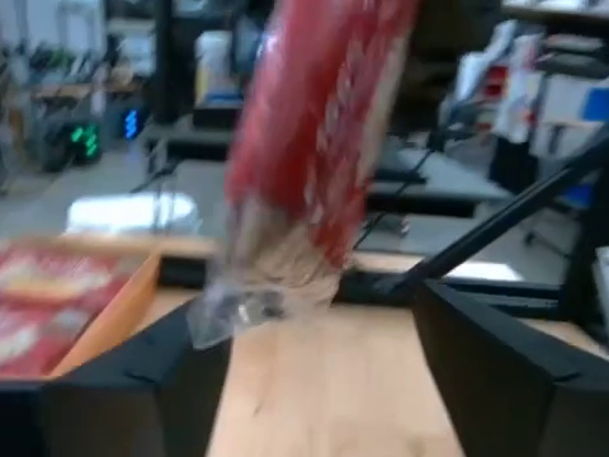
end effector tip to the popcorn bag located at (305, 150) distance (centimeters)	4
